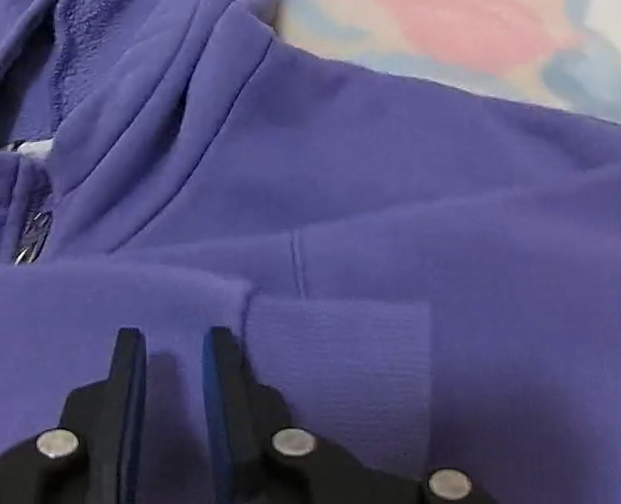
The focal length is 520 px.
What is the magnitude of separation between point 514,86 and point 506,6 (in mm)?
55

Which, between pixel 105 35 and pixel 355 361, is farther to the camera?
pixel 105 35

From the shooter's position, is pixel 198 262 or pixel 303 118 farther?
pixel 303 118

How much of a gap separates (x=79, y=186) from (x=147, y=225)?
0.115 feet

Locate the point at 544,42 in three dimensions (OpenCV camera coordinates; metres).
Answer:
(0.108, -0.086, 0.197)

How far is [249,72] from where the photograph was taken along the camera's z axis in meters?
0.172

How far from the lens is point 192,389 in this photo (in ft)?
0.403

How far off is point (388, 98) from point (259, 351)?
104 millimetres

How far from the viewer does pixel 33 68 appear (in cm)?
21.3

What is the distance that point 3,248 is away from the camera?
0.170 m

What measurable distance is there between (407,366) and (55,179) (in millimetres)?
144

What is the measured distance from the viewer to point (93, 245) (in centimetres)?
16.3

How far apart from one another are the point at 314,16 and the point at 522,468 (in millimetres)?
201

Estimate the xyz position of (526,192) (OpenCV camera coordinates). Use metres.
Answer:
(0.068, -0.016, 0.150)

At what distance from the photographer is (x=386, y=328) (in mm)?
126

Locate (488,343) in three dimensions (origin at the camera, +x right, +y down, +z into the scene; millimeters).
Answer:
(47, 24, 127)

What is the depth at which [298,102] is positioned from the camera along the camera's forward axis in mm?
175

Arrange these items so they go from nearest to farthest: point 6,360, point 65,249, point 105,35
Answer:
point 6,360 < point 65,249 < point 105,35

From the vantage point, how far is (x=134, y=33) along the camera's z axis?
22.5cm

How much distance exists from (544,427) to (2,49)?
26.7cm

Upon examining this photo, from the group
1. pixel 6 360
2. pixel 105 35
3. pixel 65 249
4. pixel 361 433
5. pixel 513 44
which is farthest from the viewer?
pixel 105 35

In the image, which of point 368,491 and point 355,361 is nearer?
point 368,491

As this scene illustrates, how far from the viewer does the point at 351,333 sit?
0.125 m
